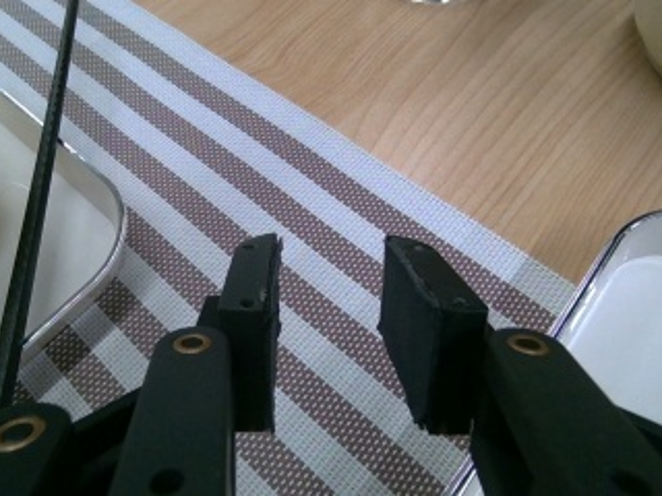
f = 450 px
What's the depth to the spot at pixel <344, 238> in cm? Digits only.
Answer:
16.9
What's the distance from my viewpoint to the spot at pixel <267, 211> in cm? Digits only.
Answer:
17.3
distance from the spot at pixel <152, 218> to the spot at pixel <344, 238> in cm? Digits only.
Answer:
7.5
depth of the spot at pixel <133, 23>
(Unit: cm) Digits only.
Answer:
22.1
the spot at pixel <309, 48> or the spot at pixel <158, 251> nearer to camera
Answer:
spot at pixel <158, 251>
